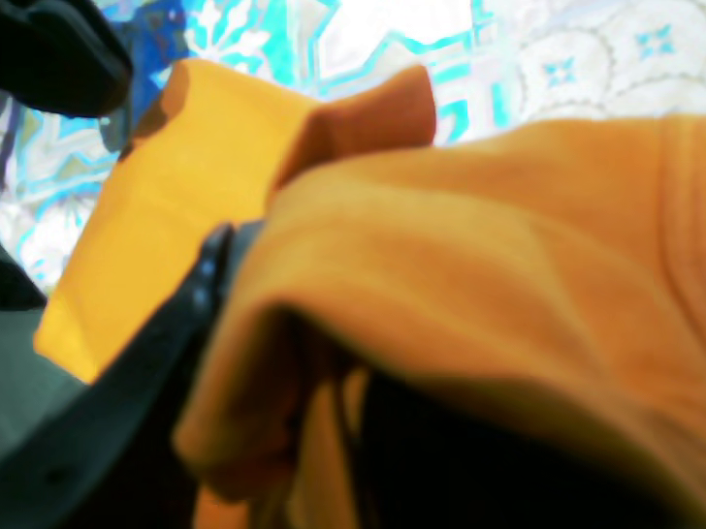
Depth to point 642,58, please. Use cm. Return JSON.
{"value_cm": 20.5}
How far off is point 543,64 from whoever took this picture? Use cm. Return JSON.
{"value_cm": 21.5}
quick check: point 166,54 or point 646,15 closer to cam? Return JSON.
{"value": "point 646,15"}
